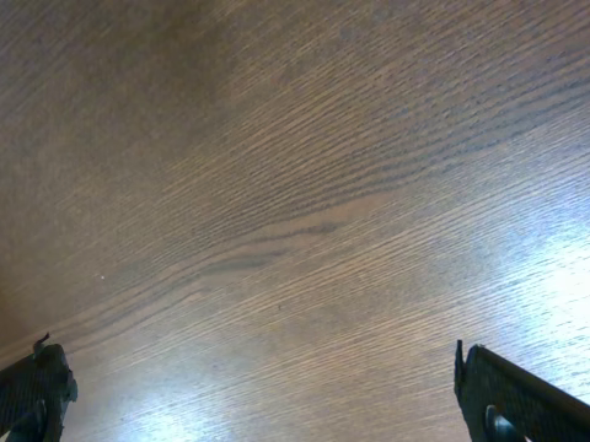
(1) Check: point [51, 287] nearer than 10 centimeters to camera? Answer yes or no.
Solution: no
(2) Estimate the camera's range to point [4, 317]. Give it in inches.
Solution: I'd estimate 12.3 inches.
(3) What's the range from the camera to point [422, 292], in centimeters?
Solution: Point [422, 292] sits about 24.8 centimeters away.
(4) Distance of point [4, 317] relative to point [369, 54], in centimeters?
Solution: 34.1 centimeters or so.
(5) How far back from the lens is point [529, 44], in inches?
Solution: It's roughly 7.9 inches from the lens.
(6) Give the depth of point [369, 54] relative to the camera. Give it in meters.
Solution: Roughly 0.213 meters from the viewpoint.
